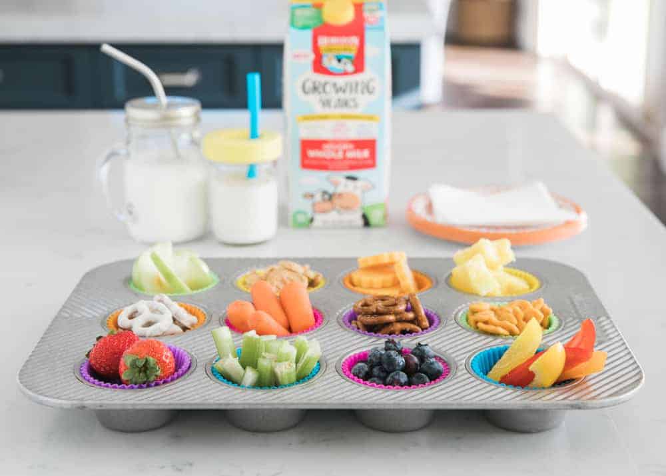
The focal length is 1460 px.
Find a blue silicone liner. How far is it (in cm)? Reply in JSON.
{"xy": [273, 387], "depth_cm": 96.7}
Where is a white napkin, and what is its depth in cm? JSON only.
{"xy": [497, 207], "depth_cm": 133.4}
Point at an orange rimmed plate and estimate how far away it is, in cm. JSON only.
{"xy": [475, 233], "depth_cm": 128.1}
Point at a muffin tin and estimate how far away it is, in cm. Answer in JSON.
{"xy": [334, 347], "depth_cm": 102.4}
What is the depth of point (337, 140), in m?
1.302
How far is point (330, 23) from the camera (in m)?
1.268
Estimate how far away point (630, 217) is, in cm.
139.3
